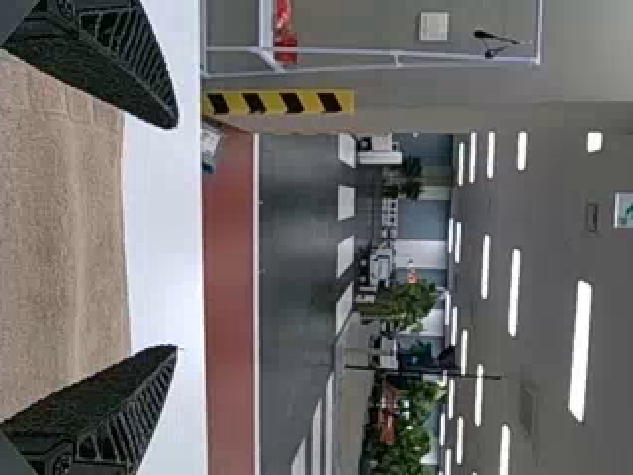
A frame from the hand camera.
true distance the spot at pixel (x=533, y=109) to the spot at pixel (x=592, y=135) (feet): 7.0
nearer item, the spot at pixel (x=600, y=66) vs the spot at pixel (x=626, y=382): spot at pixel (x=600, y=66)
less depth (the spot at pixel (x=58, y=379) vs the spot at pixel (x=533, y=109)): spot at pixel (x=58, y=379)
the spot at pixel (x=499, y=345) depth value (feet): 22.2
